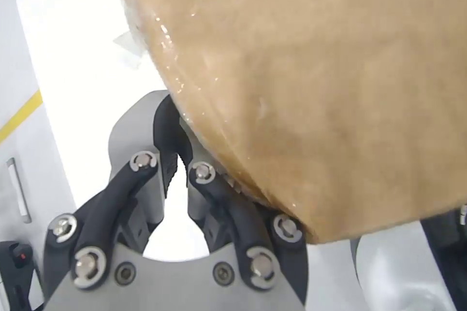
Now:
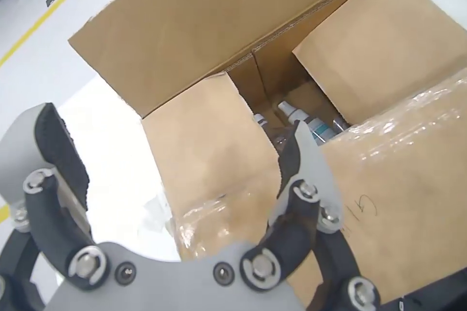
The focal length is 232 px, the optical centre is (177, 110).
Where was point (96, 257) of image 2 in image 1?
on the gripper
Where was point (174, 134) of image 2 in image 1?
out of view
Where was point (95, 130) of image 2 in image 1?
out of view
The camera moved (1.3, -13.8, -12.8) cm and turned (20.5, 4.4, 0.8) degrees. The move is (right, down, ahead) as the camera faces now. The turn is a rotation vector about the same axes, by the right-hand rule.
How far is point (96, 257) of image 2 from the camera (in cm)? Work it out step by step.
In image 1: it moves with the camera, so can't triangulate
Depth ≈ 6.1 cm
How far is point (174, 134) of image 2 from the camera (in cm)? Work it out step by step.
In image 1: out of view, so can't triangulate
Depth ≈ 26.1 cm
